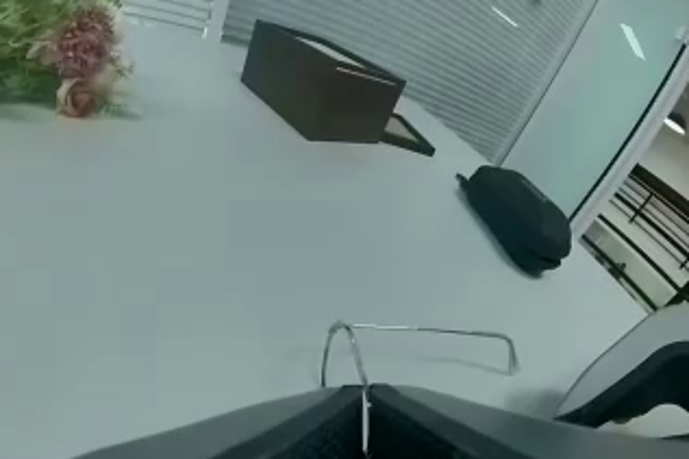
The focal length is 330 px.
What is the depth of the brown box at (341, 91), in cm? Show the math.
Actual size ≈ 10.1 cm
Opposite edges: (326, 139), (354, 55)
Size in the image = √((354 − 326)² + (139 − 55)²) = 89 px
Distance = focal length × actual size / size in the image = 330 × 10.1 / 89 = 37.4 cm
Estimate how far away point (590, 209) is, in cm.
183.7
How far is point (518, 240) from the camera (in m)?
0.312
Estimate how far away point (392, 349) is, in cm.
17.6
